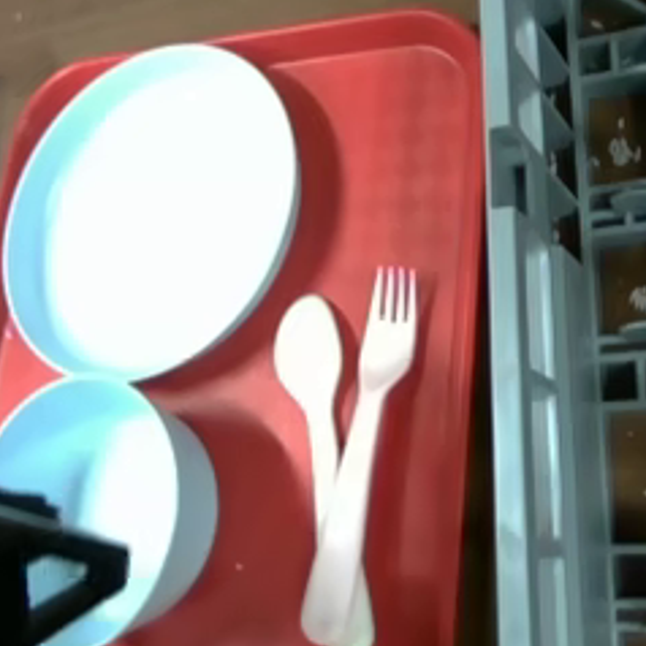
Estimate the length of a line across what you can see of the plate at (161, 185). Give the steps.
Real size ≈ 18.4 cm
Opposite edges: (26, 341), (275, 91)
Size in the image = √((275 - 26)² + (341 - 91)²) = 353 px
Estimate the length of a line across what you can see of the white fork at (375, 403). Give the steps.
Real size ≈ 15.9 cm
Opposite edges: (321, 645), (406, 269)
Size in the image = √((406 - 321)² + (645 - 269)²) = 385 px
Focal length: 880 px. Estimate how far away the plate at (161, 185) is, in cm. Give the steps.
Depth = focal length × real size / size in the image = 880 × 18.4 / 353 = 45.9 cm
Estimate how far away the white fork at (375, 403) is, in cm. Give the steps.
Depth = focal length × real size / size in the image = 880 × 15.9 / 385 = 36.3 cm
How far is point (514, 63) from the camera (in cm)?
31.0
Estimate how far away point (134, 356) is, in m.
0.445
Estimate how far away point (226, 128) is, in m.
0.466
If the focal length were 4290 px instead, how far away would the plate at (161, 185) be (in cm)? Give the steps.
Depth = focal length × real size / size in the image = 4290 × 18.4 / 353 = 223.6 cm
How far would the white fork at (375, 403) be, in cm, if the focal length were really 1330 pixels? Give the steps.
Depth = focal length × real size / size in the image = 1330 × 15.9 / 385 = 54.9 cm
